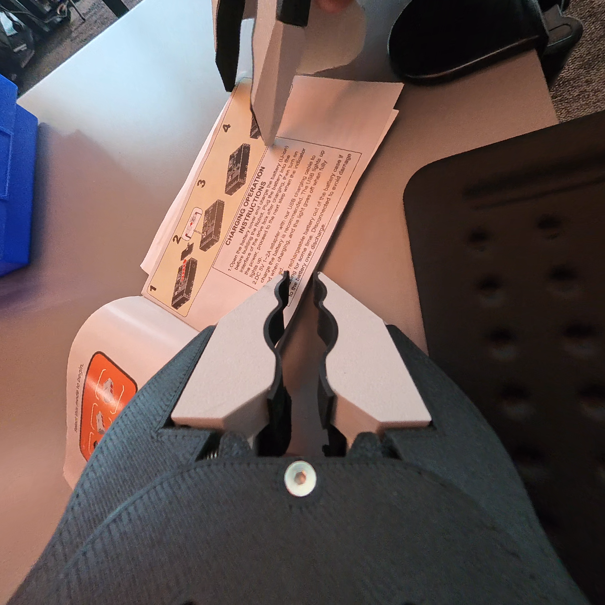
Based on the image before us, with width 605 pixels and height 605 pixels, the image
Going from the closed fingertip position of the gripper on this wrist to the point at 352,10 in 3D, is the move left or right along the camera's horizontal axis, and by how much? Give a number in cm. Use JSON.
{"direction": "right", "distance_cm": 2.5}

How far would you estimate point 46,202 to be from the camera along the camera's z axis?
0.277 meters

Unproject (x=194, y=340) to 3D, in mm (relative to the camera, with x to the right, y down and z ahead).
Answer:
(-37, 13, 88)

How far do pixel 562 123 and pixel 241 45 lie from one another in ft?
0.729

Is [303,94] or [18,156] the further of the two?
[18,156]

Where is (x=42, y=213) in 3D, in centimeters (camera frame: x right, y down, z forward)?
(-28.3, -9.7, 27.6)

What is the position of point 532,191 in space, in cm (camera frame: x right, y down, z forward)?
(9.5, -4.6, 10.4)

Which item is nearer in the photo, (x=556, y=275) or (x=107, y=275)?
(x=556, y=275)

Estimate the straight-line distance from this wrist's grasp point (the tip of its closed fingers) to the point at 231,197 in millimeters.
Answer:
85

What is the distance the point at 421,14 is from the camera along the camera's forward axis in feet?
0.472

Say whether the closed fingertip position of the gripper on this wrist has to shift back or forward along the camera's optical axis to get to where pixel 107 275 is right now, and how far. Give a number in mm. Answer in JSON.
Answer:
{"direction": "forward", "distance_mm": 72}

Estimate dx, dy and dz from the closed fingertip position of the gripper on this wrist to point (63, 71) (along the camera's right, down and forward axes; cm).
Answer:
(-28.3, -25.7, 14.8)

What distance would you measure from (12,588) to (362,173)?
43.4 centimetres

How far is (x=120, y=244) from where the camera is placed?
222mm

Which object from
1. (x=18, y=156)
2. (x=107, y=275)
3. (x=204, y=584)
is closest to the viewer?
(x=204, y=584)

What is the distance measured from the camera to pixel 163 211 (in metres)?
0.207

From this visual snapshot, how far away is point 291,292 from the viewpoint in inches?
6.13

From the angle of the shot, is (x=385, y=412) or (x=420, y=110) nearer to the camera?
(x=385, y=412)

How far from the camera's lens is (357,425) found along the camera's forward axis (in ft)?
0.218

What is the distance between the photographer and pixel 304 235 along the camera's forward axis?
0.157 meters

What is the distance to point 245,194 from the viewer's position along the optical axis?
0.586ft

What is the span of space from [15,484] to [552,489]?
0.394 m

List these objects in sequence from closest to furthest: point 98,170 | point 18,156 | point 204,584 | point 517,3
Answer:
point 204,584
point 517,3
point 98,170
point 18,156

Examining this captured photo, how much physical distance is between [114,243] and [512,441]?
0.975ft

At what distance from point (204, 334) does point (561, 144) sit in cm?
15.9

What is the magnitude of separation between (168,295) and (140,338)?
0.126 ft

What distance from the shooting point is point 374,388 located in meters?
0.071
